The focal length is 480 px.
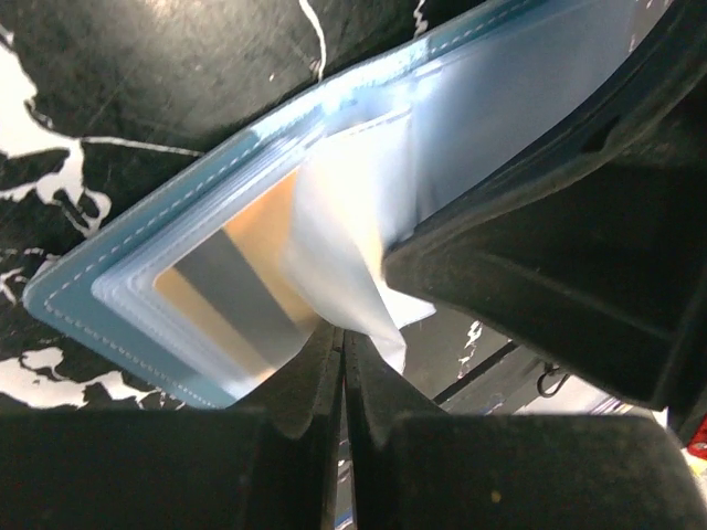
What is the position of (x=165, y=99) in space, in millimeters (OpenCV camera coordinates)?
(-36, -31, 90)

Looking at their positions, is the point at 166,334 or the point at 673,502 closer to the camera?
the point at 673,502

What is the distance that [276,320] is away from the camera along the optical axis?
0.469 ft

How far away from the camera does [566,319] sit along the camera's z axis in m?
0.12

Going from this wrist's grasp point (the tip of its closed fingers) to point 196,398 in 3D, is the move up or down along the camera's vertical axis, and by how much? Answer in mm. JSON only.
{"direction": "down", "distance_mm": 22}

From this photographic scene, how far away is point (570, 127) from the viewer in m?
0.10

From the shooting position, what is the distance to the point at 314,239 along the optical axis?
0.13 metres

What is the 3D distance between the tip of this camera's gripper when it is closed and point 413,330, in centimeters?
6.8

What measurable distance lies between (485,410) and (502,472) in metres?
0.35

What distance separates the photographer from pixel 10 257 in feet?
0.30

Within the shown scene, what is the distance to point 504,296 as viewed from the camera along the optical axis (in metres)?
0.13

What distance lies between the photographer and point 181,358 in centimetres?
13.3

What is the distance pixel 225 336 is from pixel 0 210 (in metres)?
0.07

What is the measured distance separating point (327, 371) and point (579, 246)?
0.06 meters

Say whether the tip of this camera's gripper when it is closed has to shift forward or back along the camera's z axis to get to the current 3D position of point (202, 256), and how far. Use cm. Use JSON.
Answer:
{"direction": "back", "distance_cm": 3.5}

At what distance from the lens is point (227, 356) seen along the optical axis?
0.14m

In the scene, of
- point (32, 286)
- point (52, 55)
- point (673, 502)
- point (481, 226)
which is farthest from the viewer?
point (481, 226)

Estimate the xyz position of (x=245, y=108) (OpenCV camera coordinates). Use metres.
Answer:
(-0.023, -0.033, 0.101)

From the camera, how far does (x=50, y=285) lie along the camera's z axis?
0.10 m

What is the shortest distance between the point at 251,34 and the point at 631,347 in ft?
0.34

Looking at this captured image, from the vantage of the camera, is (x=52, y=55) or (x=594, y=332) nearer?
(x=52, y=55)

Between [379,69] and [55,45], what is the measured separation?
6.5cm

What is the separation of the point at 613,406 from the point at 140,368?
52.7 cm

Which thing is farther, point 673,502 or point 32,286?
point 32,286

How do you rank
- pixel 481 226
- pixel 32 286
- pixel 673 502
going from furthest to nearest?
1. pixel 481 226
2. pixel 32 286
3. pixel 673 502

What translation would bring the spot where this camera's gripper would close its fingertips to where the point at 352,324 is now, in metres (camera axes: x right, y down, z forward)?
(0.004, 0.000, 0.005)

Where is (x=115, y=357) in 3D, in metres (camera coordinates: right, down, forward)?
(-0.061, 0.024, 0.121)
